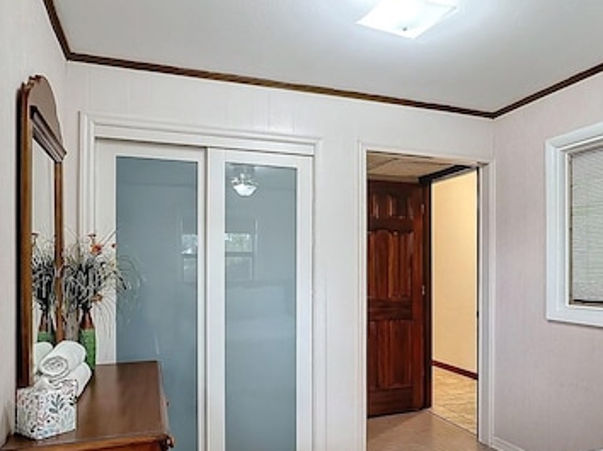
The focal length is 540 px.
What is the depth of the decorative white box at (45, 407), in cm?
155.2
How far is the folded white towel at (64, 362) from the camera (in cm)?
184.1
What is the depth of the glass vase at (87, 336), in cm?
248.2
